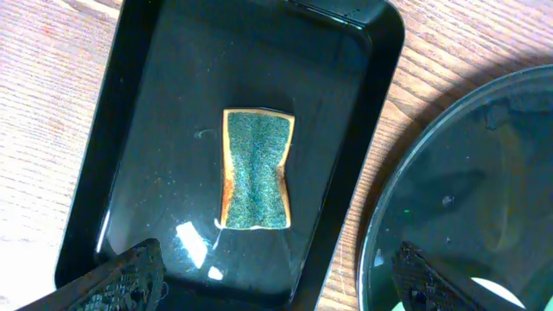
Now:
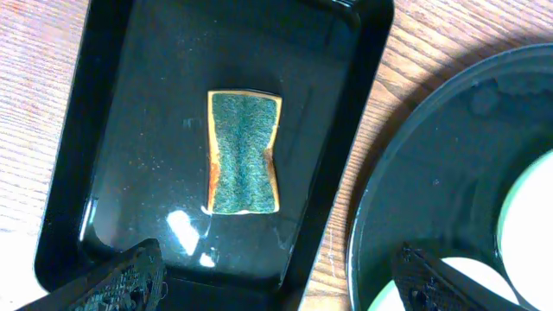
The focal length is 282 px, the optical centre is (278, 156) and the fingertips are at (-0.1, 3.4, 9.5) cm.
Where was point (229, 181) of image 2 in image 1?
[242, 197]
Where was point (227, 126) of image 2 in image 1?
[242, 144]
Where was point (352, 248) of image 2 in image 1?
[362, 265]
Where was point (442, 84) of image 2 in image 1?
[453, 102]
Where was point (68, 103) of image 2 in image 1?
[93, 120]
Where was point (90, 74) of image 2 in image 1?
[113, 93]
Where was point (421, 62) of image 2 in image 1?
[431, 81]
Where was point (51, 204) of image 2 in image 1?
[73, 215]
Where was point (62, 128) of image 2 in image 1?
[86, 143]
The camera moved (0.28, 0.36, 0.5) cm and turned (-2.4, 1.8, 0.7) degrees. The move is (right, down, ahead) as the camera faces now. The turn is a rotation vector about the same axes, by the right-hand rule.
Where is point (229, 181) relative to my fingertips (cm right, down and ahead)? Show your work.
Match in image 1: (242, 197)
Lens distortion: small
Without the rotation = (242, 197) rotated by (2.4, -1.8, -0.7) degrees = (234, 186)
Disparity in x = 234 - 229 = 5 px, too small to triangulate
Depth ≈ 21.5 cm
Right of the camera = (x - centre x) · depth / focal length = (229 - 278) · 21.5 / 282 = -3.7 cm
Down from the camera = (y - centre y) · depth / focal length = (181 - 156) · 21.5 / 282 = 1.9 cm
From the fingertips = (right, down, depth) - fingertips = (-3.7, 1.9, 21.5) - (-0.1, 3.4, 9.5) = (-3.6, -1.5, 12.0) cm
Is that point where the fingertips would close? no
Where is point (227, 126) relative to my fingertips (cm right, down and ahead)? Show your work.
Match in image 1: (242, 144)
Lens distortion: small
Without the rotation = (242, 144) rotated by (2.4, -1.8, -0.7) degrees = (233, 133)
Disparity in y = 133 - 126 = 7 px, too small to triangulate
Depth ≈ 21.0 cm
Right of the camera = (x - centre x) · depth / focal length = (227 - 278) · 21.0 / 282 = -3.8 cm
Down from the camera = (y - centre y) · depth / focal length = (126 - 156) · 21.0 / 282 = -2.2 cm
From the fingertips = (right, down, depth) - fingertips = (-3.8, -2.2, 21.0) - (-0.1, 3.4, 9.5) = (-3.7, -5.6, 11.5) cm
Is that point where the fingertips would close? no
